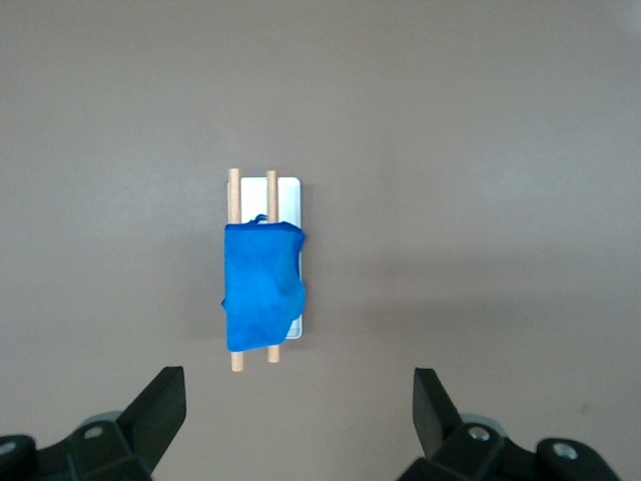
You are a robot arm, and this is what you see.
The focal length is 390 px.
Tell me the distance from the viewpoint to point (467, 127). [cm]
Approximately 58.4 centimetres
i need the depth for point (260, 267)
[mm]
Approximately 466 millimetres
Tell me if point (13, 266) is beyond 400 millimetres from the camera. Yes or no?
Yes
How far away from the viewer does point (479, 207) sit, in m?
Approximately 0.592 metres
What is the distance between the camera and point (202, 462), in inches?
Approximately 23.8 inches
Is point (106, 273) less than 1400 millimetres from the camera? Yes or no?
Yes
